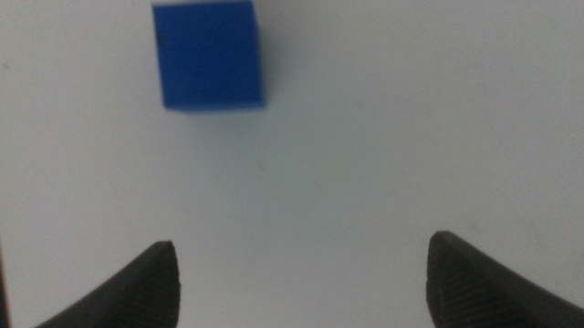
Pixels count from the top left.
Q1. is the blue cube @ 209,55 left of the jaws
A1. yes

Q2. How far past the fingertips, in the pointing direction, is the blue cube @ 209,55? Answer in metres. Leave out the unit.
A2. 0.110

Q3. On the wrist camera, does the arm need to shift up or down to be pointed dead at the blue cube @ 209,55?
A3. up

